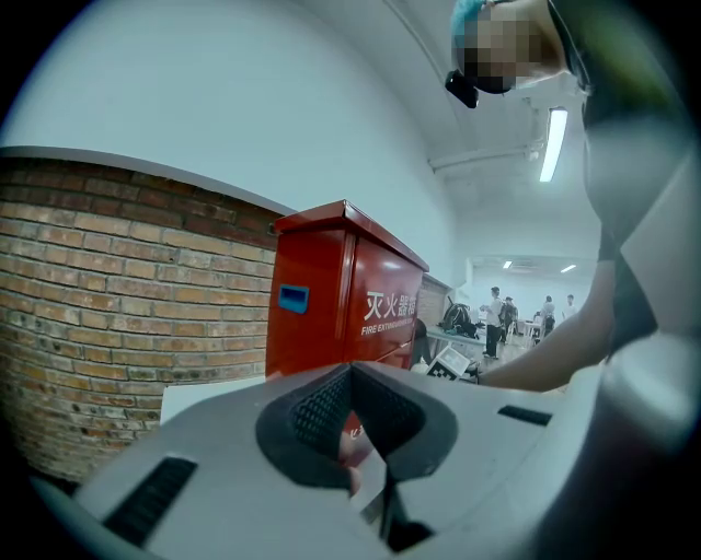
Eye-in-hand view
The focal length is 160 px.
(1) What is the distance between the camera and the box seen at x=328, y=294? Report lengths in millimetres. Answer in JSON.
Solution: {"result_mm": 200}
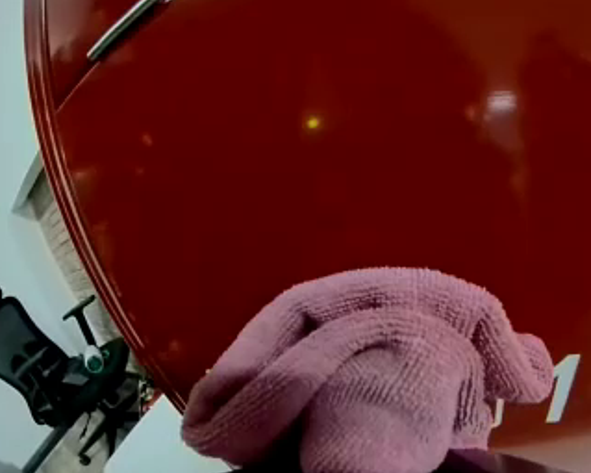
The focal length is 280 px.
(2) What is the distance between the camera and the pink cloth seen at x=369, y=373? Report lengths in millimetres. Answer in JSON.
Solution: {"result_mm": 71}
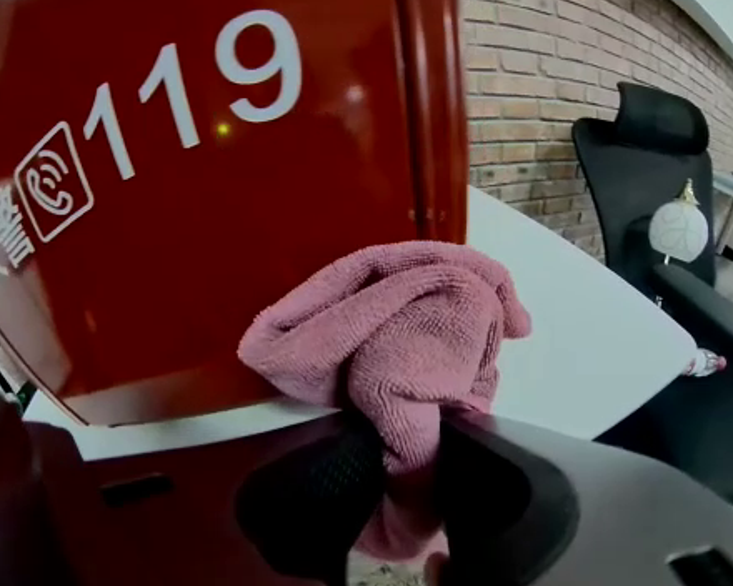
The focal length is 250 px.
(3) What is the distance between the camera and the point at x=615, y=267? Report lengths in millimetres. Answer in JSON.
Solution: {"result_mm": 410}
